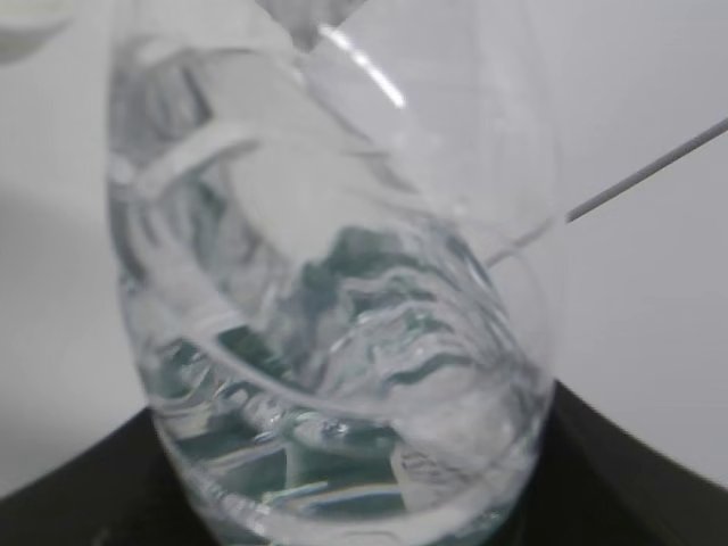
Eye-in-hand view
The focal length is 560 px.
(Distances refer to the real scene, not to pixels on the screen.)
Prompt: How far is the point at (618, 340) located from the point at (512, 39)?
Response: 188 millimeters.

Prompt: What's the range from the camera to the point at (512, 39)?
Response: 310 millimeters.

Prompt: How much more distant than the point at (183, 393) is the point at (93, 216)?
Response: 200 millimeters.

Prompt: The point at (618, 340) or the point at (25, 125), which one's closer?
Response: The point at (25, 125).

Prompt: What is the Euclidean distance between the point at (93, 216) and the point at (193, 452)?
Response: 243 millimeters.

Prompt: If you stretched a string from the point at (183, 393) straight to the point at (25, 125), how long would it be?
Response: 263 millimeters.

Prompt: From where the camera is, is the point at (193, 452) the more distant one compared to the point at (598, 89)?
Response: No.

